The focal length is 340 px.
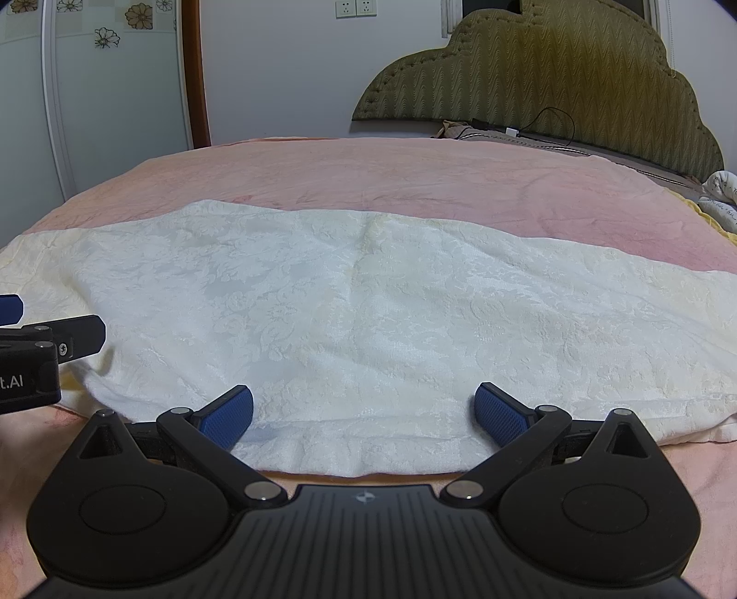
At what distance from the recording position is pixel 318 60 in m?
1.211

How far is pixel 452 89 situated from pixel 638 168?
0.924 meters

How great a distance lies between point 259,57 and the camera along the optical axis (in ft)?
3.981

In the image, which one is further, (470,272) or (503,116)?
(503,116)

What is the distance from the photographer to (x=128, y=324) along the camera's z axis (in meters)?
0.172

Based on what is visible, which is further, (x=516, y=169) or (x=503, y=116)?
(x=503, y=116)

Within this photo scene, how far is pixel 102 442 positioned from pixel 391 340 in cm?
14.1

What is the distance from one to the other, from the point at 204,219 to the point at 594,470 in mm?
332

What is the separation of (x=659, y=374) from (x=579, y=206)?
0.308 m

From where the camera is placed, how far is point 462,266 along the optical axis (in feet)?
0.741

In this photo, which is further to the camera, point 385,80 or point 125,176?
point 385,80

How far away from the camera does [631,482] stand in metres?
0.048

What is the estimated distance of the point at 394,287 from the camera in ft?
0.696

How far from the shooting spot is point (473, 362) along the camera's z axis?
0.168 metres

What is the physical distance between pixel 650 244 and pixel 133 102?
1610 millimetres

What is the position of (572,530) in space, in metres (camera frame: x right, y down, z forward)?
(0.034, 0.036, 0.041)

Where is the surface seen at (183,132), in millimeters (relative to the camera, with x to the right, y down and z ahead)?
(-895, -868, 1321)

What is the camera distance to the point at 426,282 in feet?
0.703

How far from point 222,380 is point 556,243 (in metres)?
0.255

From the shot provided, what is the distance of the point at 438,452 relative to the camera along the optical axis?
12.3cm

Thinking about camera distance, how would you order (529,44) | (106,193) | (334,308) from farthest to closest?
(529,44)
(106,193)
(334,308)

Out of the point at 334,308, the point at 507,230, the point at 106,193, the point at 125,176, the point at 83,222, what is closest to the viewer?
the point at 334,308

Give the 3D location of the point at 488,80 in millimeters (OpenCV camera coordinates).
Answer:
(495, -968, 1138)
